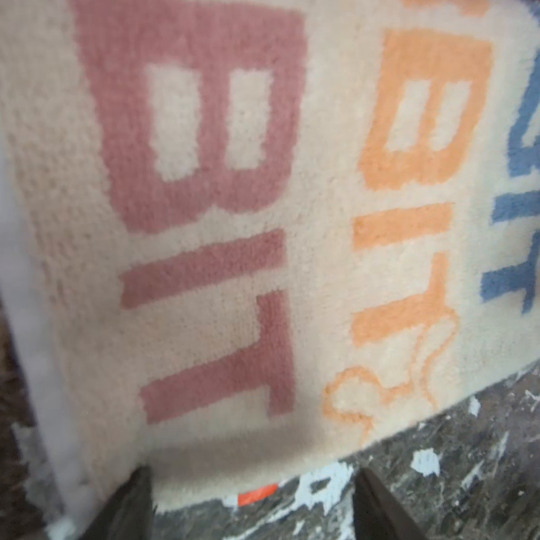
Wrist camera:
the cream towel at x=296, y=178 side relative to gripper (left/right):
right
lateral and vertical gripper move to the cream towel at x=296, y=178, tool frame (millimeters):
right: 12; up: 71
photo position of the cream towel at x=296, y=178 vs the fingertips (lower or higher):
higher
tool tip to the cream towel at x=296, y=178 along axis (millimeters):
26
